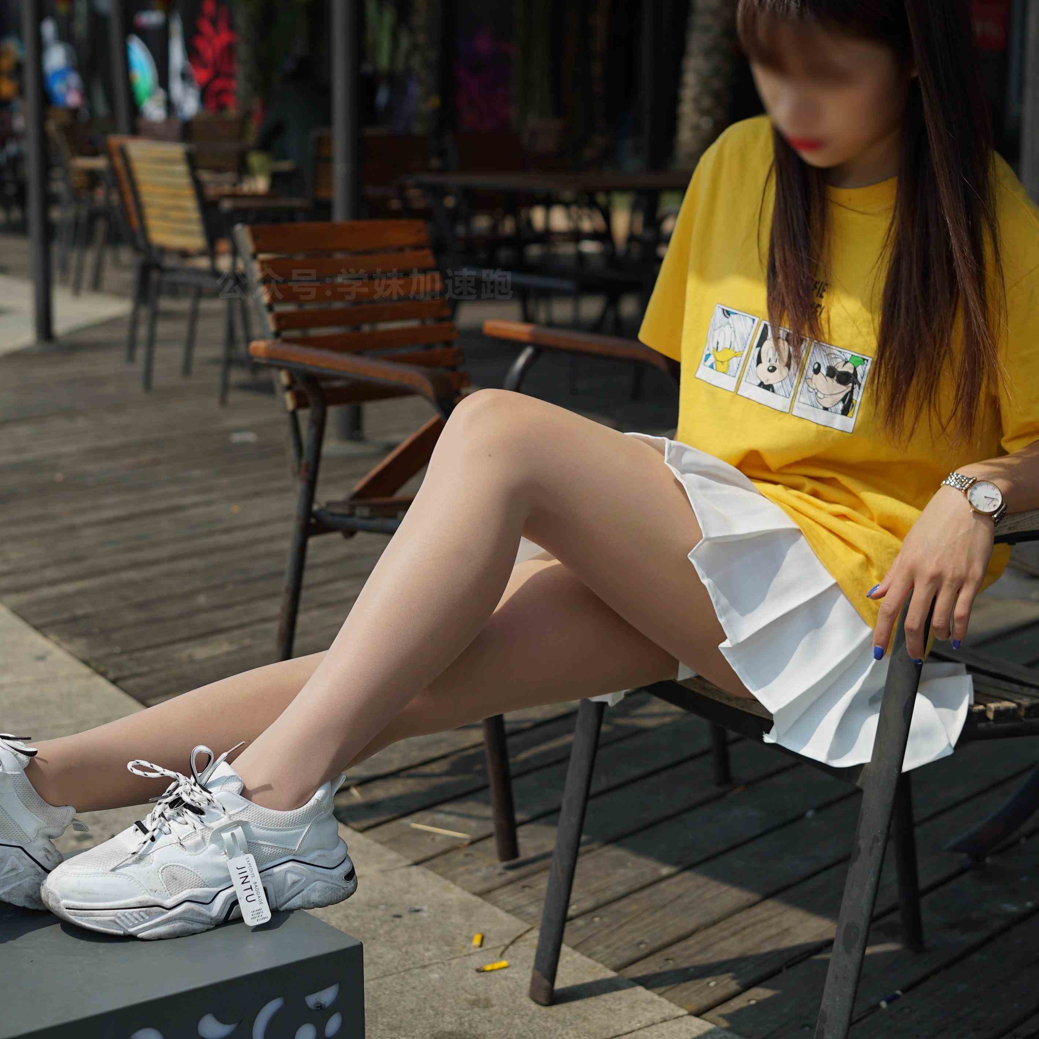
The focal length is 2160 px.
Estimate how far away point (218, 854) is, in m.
1.827
